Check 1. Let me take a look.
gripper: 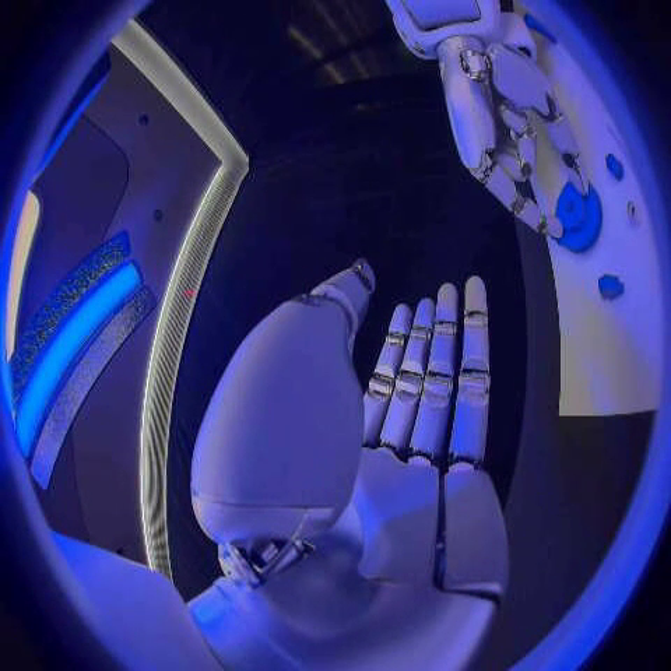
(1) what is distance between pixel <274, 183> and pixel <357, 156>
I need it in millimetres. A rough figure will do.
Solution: roughly 643 millimetres
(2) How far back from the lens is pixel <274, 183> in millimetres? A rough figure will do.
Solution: roughly 1200 millimetres
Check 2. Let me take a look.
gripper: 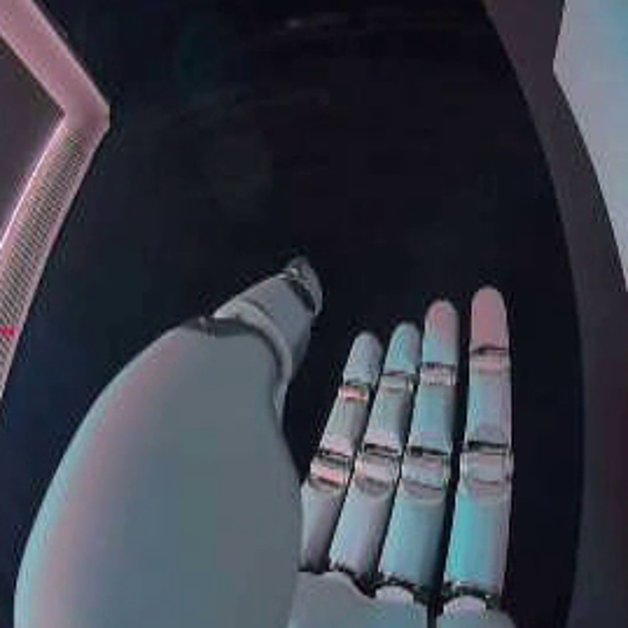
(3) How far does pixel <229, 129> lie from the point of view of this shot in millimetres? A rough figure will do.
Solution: roughly 1133 millimetres
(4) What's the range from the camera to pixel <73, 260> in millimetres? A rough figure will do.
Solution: roughly 1139 millimetres
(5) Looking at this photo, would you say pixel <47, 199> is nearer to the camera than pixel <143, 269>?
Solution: nope
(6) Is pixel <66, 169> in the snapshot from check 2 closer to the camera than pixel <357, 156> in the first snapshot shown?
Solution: nope
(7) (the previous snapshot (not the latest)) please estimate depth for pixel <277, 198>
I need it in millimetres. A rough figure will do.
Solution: roughly 1132 millimetres
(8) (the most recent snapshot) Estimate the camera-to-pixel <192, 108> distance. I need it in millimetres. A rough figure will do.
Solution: roughly 1284 millimetres
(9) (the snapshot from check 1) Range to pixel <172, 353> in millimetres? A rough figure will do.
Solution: roughly 1150 millimetres
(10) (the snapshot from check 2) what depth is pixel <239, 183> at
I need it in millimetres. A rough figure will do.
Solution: roughly 998 millimetres
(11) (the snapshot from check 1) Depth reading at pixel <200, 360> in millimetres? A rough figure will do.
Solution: roughly 1090 millimetres
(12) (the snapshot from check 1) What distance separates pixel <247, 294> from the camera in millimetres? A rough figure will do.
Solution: roughly 1018 millimetres
